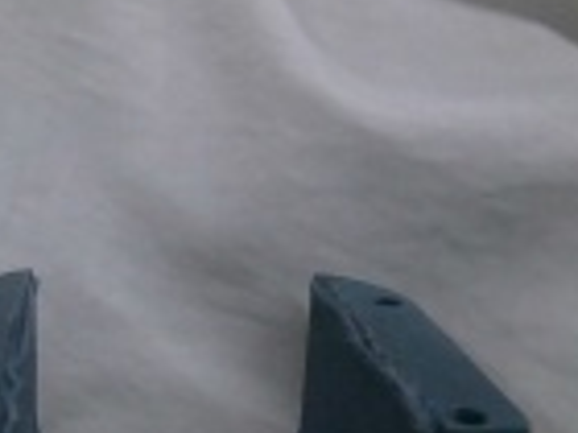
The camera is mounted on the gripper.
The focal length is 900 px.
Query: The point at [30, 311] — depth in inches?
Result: 4 in.
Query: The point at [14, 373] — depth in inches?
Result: 3 in.
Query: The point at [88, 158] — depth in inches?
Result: 6 in.
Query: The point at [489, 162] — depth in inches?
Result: 6 in.
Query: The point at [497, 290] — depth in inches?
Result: 6 in.
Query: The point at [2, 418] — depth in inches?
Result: 3 in.
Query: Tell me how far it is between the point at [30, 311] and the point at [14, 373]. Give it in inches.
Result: 1 in.
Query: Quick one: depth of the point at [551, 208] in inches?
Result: 6 in.
